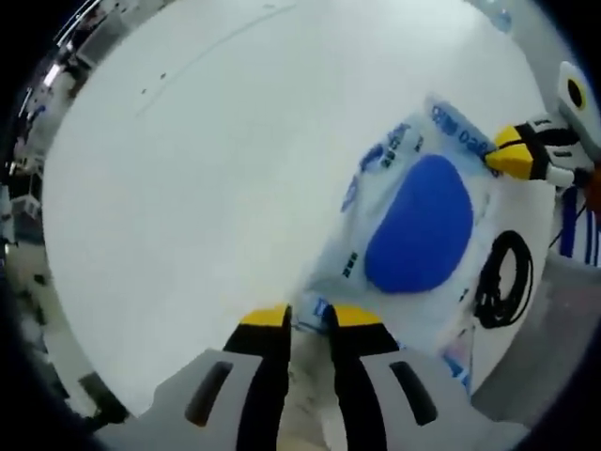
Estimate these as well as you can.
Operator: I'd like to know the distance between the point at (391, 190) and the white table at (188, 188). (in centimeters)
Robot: The distance is about 15.4 centimeters.
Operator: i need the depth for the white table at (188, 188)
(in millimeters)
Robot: Estimated at 138 millimeters.
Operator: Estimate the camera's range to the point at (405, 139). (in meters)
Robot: Estimated at 0.132 meters.
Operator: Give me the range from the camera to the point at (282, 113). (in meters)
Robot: 0.143 meters from the camera.
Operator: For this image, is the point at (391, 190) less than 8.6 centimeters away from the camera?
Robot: no
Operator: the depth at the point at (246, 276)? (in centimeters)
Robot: That's 13.2 centimeters.
